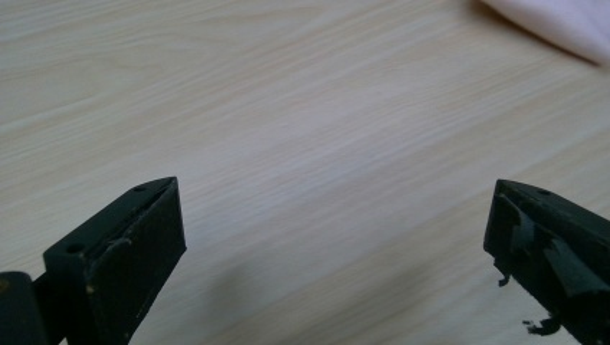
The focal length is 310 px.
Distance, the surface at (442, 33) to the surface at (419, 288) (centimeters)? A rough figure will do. around 14cm
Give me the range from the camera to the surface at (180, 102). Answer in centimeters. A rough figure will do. around 15cm
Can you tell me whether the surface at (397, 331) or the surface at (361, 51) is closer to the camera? the surface at (397, 331)
